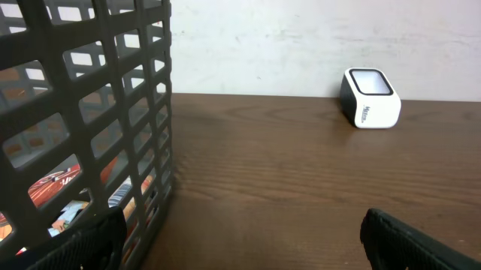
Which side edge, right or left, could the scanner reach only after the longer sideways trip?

Left.

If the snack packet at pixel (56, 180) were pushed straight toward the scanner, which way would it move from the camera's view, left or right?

Right.

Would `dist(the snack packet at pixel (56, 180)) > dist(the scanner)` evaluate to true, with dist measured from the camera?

No.

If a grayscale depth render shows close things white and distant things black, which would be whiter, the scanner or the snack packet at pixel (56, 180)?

The snack packet.

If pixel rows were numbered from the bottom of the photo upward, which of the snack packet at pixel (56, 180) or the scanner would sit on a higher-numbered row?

The scanner.

